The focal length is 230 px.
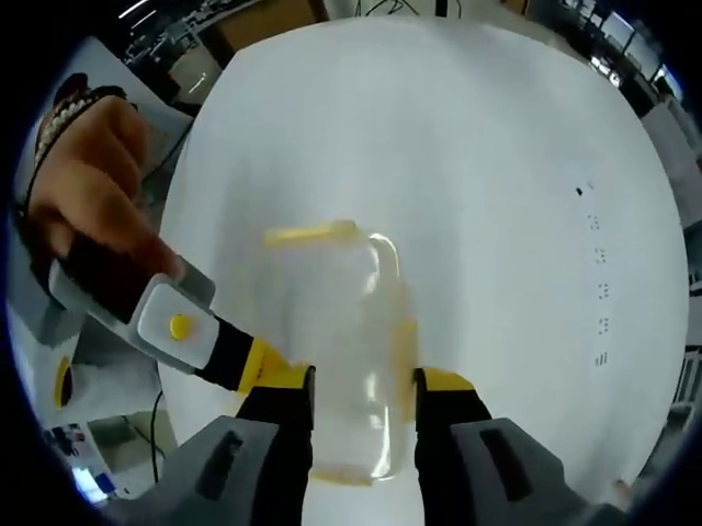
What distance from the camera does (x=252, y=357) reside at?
0.258 ft

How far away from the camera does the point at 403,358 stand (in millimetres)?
185

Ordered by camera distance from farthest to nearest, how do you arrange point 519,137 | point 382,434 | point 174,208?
point 174,208 → point 519,137 → point 382,434

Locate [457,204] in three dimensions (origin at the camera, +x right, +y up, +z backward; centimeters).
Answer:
(9.1, 5.8, -19.9)

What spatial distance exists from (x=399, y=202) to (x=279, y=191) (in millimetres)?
125

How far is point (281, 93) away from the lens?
25.5 centimetres

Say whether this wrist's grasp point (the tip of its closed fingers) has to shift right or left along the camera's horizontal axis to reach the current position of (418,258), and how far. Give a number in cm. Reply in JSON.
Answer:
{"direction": "right", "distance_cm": 3.8}

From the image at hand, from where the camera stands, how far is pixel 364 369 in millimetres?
188

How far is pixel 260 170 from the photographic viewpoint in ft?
0.766

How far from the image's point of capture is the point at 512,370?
0.168 meters

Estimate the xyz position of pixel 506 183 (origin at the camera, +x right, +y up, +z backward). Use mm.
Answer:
(150, 86, -195)

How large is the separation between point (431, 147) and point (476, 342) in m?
0.195

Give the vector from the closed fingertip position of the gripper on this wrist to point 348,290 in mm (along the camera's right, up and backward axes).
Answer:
(-22, 34, -72)

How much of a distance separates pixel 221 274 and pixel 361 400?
7.56 inches

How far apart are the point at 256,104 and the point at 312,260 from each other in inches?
10.51

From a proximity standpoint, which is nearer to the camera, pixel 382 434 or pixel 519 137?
pixel 382 434

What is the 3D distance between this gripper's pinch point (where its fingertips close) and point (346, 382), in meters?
0.081

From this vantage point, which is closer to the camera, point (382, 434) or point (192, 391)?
point (382, 434)

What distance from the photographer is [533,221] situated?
186 millimetres

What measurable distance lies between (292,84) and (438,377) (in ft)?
1.263

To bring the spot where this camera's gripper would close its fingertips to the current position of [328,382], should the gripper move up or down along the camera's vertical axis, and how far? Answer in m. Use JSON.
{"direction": "down", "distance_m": 0.049}

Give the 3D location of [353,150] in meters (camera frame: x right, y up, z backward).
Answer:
(-0.007, 0.121, -0.221)

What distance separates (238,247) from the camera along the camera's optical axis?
0.728ft

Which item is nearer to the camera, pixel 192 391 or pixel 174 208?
pixel 192 391

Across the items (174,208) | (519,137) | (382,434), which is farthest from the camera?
(174,208)

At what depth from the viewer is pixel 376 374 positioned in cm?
18.6

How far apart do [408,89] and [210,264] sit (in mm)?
322
